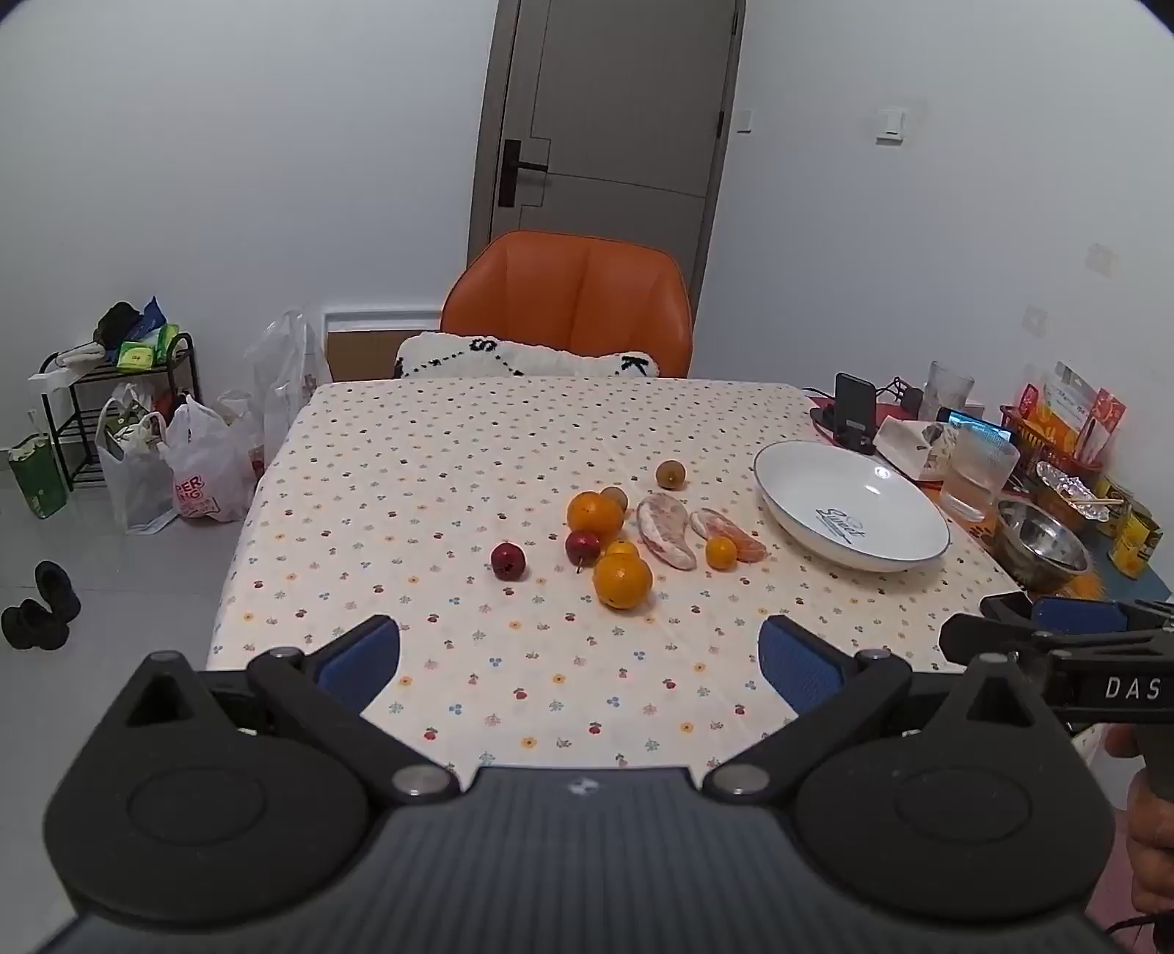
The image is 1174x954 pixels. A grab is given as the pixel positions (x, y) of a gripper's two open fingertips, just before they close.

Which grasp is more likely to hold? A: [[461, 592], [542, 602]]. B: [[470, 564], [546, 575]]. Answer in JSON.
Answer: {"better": "B", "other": "misses"}

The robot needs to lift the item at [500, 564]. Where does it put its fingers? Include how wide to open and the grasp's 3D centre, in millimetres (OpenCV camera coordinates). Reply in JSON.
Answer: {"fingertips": [[486, 545], [530, 595]], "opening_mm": 61, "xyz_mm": [-53, 55, 380]}

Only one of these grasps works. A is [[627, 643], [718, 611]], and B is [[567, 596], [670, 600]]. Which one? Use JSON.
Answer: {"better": "B", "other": "misses"}

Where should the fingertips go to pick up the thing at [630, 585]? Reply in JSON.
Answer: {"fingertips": [[575, 594], [663, 597]]}

